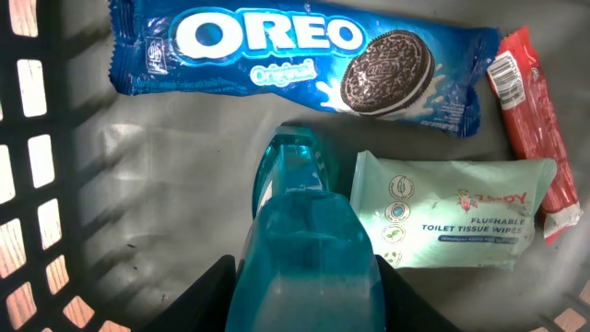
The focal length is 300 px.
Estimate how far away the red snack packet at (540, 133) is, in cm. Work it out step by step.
Real size ≈ 2.9 cm
Edges: (511, 143), (558, 128)
Size in the image = sqrt((558 - 511)^2 + (143 - 128)^2) = 49 px
Depth = focal length * real size / size in the image = 300 * 2.9 / 49 = 17.8 cm
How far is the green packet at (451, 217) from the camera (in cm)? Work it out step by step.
Real size ≈ 6.6 cm
Edges: (450, 266), (454, 161)
Size in the image = sqrt((454 - 450)^2 + (266 - 161)^2) = 105 px
Depth = focal length * real size / size in the image = 300 * 6.6 / 105 = 18.9 cm
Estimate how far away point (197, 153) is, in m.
0.180
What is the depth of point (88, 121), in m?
0.164
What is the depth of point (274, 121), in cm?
17.8
